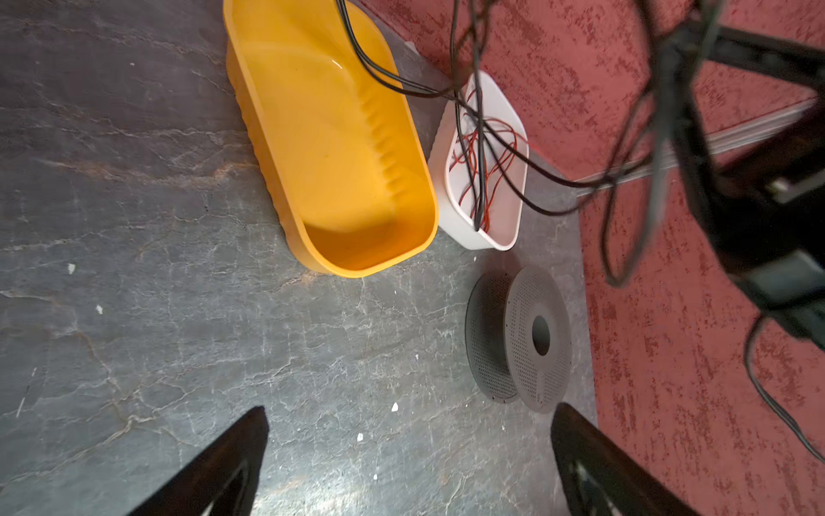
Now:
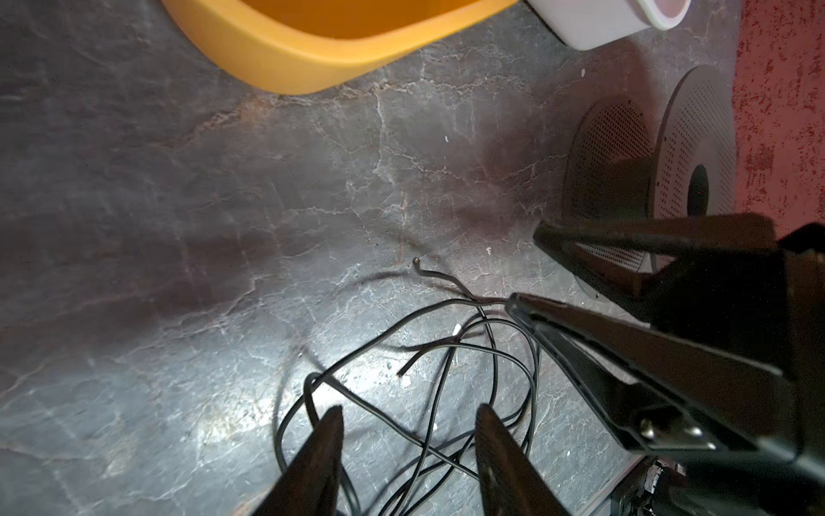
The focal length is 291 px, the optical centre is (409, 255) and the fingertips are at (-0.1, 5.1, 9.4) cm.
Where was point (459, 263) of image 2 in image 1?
[398, 363]
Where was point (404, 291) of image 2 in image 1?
[364, 376]
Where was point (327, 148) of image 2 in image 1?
[335, 295]
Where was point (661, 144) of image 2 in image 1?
[506, 305]
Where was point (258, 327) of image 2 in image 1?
[287, 385]
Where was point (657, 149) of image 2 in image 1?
[505, 307]
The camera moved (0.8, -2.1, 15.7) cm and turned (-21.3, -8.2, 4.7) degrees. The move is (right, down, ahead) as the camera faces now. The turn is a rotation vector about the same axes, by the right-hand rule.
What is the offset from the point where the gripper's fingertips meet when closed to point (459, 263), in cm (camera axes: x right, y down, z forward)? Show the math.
In image 1: (398, 363)
Lens distortion: small
Without the rotation = (398, 363) rotated by (21.3, 8.2, -4.7) degrees = (444, 249)
Shift in x = 444 − 459 = -15 px
Pixels from centre = 444 − 409 = 35 px
Depth = (focal length × move right − pixels from centre × move ahead) ÷ shift = (291 × 0.8 − 35 × 15.7) ÷ (-15) = (232.8 − 549.5) ÷ (-15) = -316.7 ÷ (-15) = 21.1 cm
Right of the camera = (x − centre x) × depth ÷ focal length = (459 − 409) × 21.1 ÷ 291 = 3.6 cm
Down from the camera = (y − centre y) × depth ÷ focal length = (263 − 255) × 21.1 ÷ 291 = 0.6 cm
Offset = (right, down, depth) − fingertips = (3.6, 0.6, 21.1) − (-0.1, 5.1, 9.4) = (3.7, -4.5, 11.7) cm
Between the fingers? no
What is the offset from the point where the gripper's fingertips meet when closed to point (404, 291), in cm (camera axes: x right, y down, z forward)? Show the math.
In image 1: (364, 376)
Lens distortion: small, but non-square pixels can throw off triangulation
Estimated depth ≈ 18.0 cm
Right of the camera = (x − centre x) × depth ÷ focal length = (404 − 409) × 18.0 ÷ 291 = -0.3 cm
Down from the camera = (y − centre y) × depth ÷ focal length = (291 − 255) × 18.0 ÷ 291 = 2.2 cm
Offset = (right, down, depth) − fingertips = (-0.3, 2.2, 18.0) − (-0.1, 5.1, 9.4) = (-0.2, -2.9, 8.6) cm
Between the fingers? no
